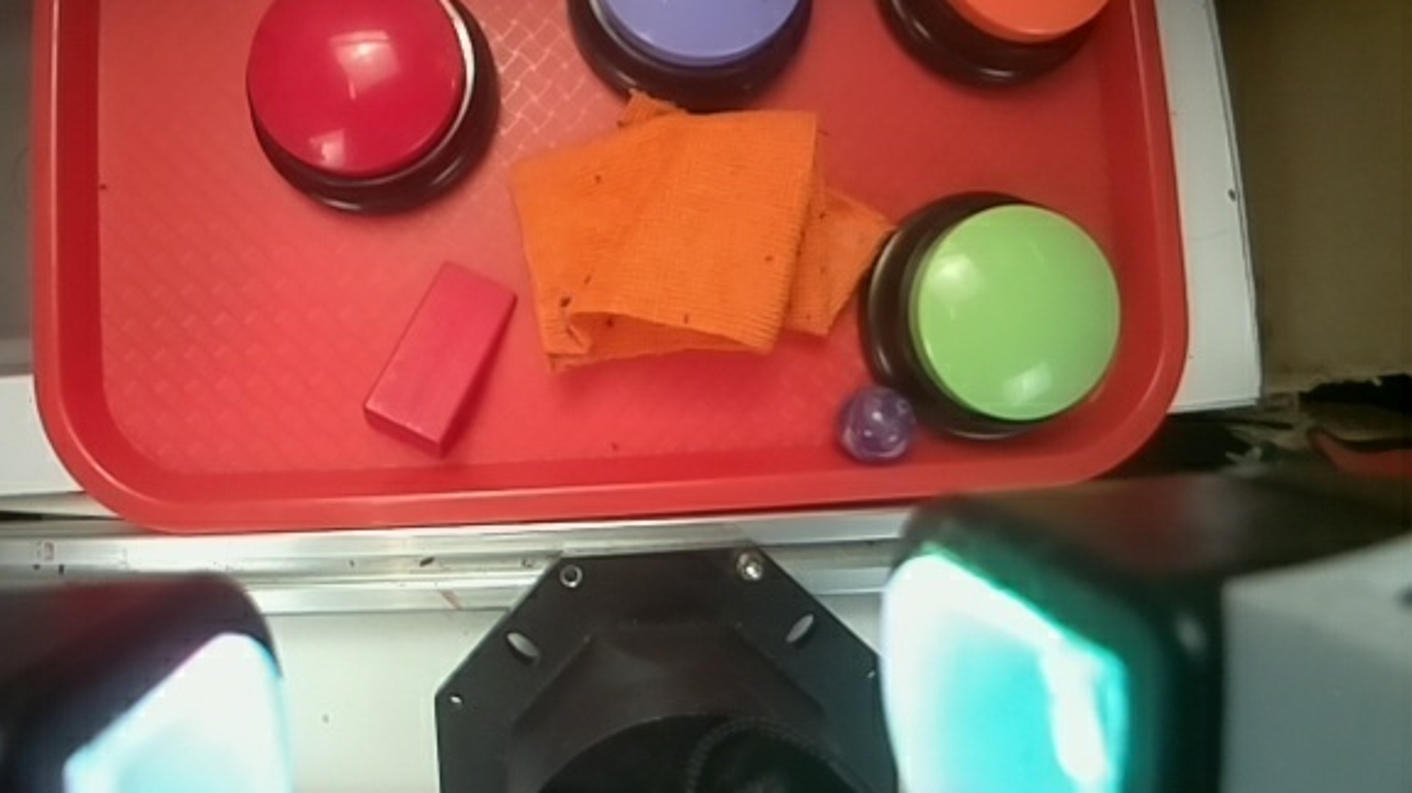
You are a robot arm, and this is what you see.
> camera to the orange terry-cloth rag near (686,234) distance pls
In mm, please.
~254 millimeters
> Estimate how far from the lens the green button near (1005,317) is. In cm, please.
~26.4 centimeters
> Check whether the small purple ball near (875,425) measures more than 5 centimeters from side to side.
No
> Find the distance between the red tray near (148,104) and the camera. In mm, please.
~305 millimeters
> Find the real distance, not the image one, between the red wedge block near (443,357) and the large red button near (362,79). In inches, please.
~3.9 inches
